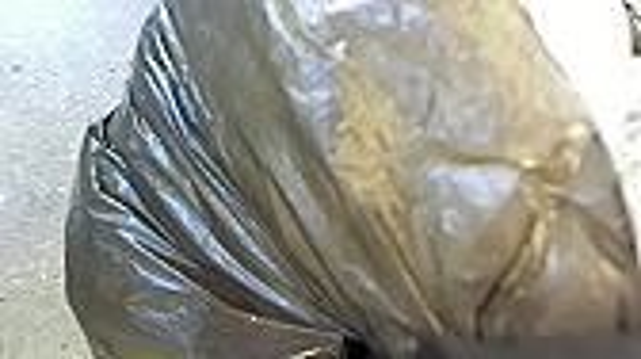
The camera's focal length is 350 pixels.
Pixel <40, 166> appears at a camera distance of 14.3 inches.
Given pixel <295, 276> and pixel <143, 223>, the farther one from the lens is pixel <143, 223>.
The nearer to the camera, of pixel <333, 326> and pixel <40, 169>, is pixel <333, 326>.
The distance between the camera and pixel <398, 246> comes out to 4.8 inches.
The range from the camera to pixel <246, 307> is 5.6 inches.
The straight-line distance between pixel <398, 246> and pixel <295, 276> is 1.6 inches.
The actual distance between pixel <333, 326> and pixel <40, 169> is close to 15.1 inches.
